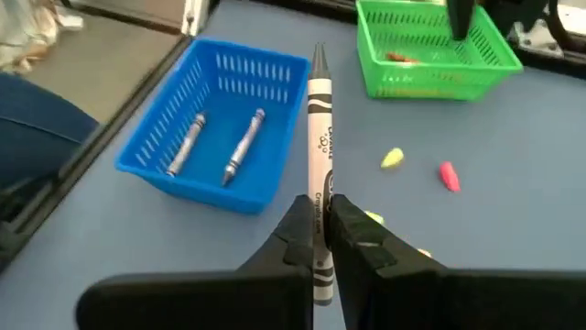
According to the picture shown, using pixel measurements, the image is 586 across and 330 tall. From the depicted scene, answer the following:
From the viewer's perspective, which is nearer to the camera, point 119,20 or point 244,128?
point 244,128

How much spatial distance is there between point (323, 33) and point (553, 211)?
1.055ft

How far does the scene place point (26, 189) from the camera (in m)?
0.232

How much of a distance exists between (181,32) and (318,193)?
35.9cm

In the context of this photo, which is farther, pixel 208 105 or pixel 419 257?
pixel 208 105

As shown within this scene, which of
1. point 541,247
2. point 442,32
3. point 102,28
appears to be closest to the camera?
point 541,247

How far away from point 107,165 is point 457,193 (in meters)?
0.320

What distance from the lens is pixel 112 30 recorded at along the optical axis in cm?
161.0

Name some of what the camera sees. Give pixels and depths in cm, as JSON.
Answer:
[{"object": "blue basket", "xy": [211, 124], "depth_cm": 29.6}, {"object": "grey crayon", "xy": [319, 151], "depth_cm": 10.2}]

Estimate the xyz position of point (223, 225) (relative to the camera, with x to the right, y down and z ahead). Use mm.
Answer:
(-57, 50, 244)

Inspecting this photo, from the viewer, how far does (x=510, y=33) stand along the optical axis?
377 mm

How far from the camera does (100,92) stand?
1.369 meters

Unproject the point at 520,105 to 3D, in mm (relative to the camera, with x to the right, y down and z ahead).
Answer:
(266, -67, 347)

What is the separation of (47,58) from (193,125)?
1708mm

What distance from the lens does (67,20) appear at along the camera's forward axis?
157.6 cm

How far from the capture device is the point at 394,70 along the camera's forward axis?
290mm

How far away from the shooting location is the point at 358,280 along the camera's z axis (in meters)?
0.070

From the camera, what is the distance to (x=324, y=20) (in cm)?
41.8
